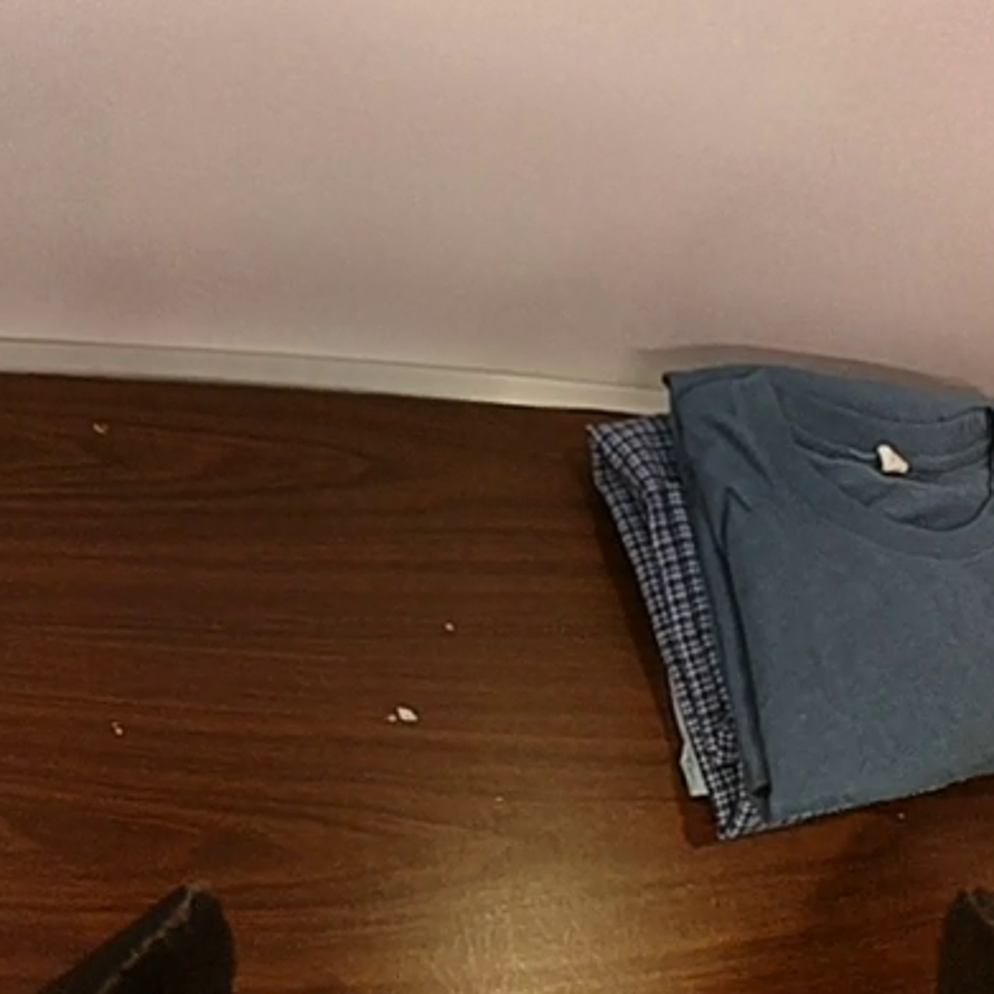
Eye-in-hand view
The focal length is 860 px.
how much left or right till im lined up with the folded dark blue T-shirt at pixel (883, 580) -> 142 mm right.
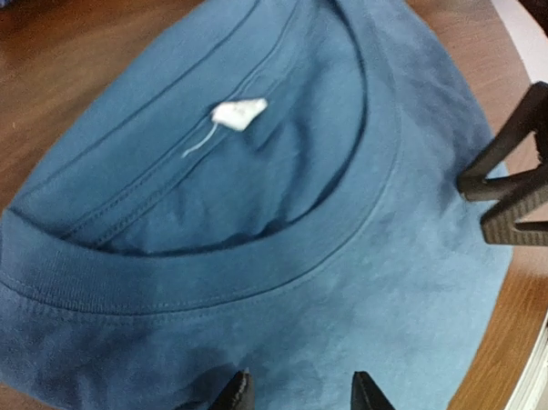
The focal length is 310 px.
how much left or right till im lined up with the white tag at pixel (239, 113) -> 23 mm left.
